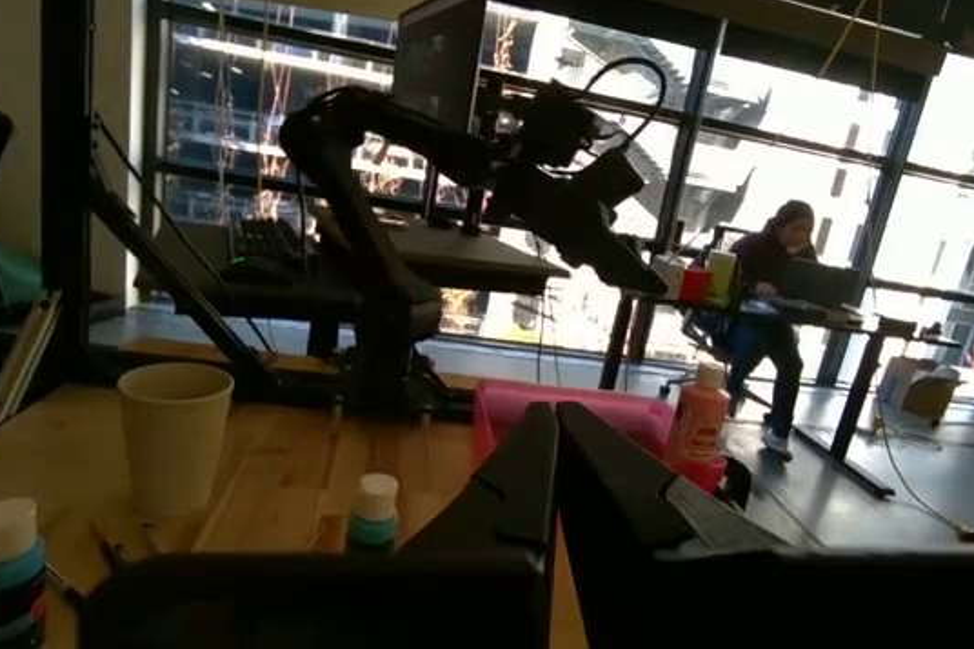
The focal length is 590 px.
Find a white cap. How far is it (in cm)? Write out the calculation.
Position in the image: (0, 519)
Endpoints: (3, 500), (3, 560)
Apparent size = 560 − 500 = 60 px
True size ≈ 3.0 cm
Distance from the camera = focal length × true size ÷ apparent size = 590 × 3.0 ÷ 60 = 29.5 cm
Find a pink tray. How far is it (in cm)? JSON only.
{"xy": [635, 413], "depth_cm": 77.6}
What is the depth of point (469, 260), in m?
1.124
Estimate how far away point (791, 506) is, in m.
2.467
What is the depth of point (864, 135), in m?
3.745
